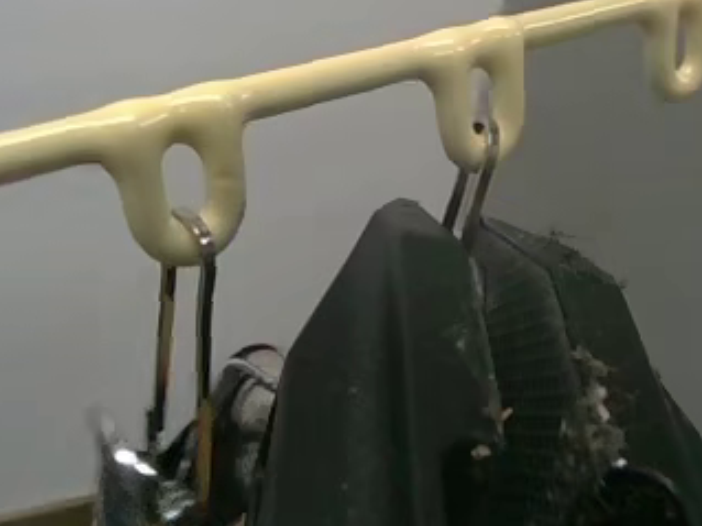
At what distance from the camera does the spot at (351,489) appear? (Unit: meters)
I'd estimate 0.062m.
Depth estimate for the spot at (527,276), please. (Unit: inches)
3.3in.
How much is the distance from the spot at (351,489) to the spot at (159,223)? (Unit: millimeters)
It comes to 48mm.
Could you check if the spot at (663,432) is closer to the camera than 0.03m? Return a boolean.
false
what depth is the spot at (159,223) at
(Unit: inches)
It's about 3.9in away.
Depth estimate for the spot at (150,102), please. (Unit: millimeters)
Maybe 96mm.
